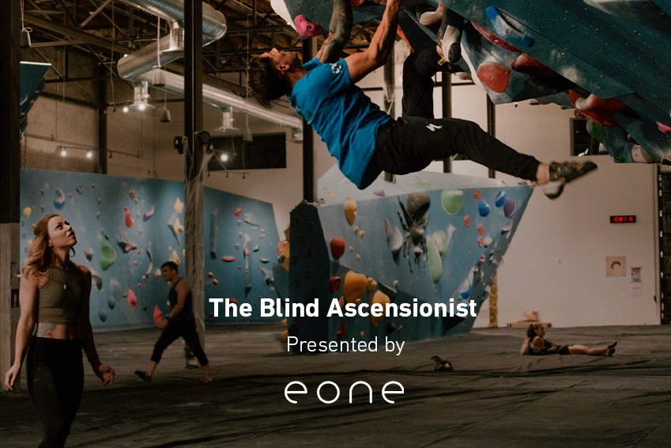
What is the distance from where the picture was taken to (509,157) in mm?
4373

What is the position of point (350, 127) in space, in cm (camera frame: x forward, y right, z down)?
(480, 7, -46)

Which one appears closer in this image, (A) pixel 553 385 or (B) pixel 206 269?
(A) pixel 553 385

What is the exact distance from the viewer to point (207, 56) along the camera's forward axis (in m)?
29.1

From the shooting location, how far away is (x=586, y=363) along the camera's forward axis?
14814 mm

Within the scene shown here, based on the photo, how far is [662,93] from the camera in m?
5.93

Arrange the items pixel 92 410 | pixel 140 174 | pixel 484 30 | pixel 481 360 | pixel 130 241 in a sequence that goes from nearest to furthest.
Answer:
pixel 484 30
pixel 92 410
pixel 481 360
pixel 130 241
pixel 140 174

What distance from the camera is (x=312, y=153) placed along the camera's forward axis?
17.0 meters

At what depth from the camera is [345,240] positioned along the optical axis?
1758cm

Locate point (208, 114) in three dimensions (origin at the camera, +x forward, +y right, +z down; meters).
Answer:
(30.04, -3.75, -3.23)

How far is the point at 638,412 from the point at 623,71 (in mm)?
4958

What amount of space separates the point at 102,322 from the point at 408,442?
17.1 m

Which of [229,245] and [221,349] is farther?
[229,245]

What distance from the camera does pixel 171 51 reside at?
18.0 metres

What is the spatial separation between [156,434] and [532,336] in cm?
893

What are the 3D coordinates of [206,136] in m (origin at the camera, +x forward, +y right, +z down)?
(14.64, -1.85, -1.26)

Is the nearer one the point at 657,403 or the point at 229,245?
the point at 657,403

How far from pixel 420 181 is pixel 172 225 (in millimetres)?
8897

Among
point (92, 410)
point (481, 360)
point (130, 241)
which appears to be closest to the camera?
point (92, 410)

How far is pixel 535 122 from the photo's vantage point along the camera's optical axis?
2616 centimetres

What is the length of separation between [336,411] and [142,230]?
16.4 meters

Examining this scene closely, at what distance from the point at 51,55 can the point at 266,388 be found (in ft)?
59.5

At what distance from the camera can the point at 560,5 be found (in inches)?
198
